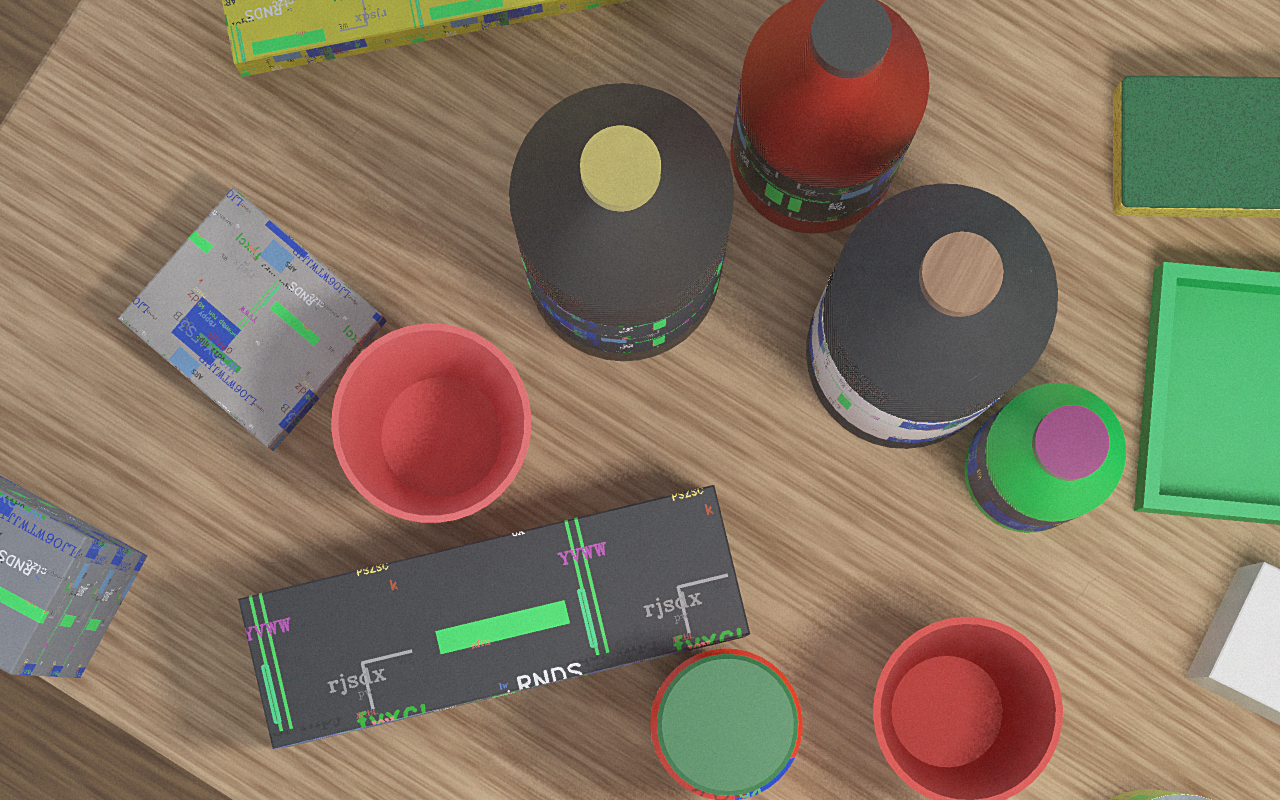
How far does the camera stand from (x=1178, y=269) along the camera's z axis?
166.6cm

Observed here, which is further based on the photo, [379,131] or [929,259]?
[379,131]

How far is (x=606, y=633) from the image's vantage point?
1.617m

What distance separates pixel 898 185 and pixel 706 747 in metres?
0.302

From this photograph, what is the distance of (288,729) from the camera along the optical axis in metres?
1.614

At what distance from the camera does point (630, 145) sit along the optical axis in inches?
54.68

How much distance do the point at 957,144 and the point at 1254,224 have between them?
0.139 metres

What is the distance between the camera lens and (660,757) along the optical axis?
5.116 feet

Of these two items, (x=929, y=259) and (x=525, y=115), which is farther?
(x=525, y=115)

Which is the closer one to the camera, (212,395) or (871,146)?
(871,146)

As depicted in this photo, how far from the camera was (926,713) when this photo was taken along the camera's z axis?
1678 millimetres

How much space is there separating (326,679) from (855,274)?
322mm

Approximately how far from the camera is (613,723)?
168.1 cm

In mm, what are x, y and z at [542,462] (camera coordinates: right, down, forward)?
(-44, 28, 1691)

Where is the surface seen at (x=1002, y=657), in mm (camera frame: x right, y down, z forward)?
(157, 112, 1626)

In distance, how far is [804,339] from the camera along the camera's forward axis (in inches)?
66.76

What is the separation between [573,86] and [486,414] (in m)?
0.155

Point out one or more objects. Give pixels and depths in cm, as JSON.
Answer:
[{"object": "bottle", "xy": [622, 219], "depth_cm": 141.4}]
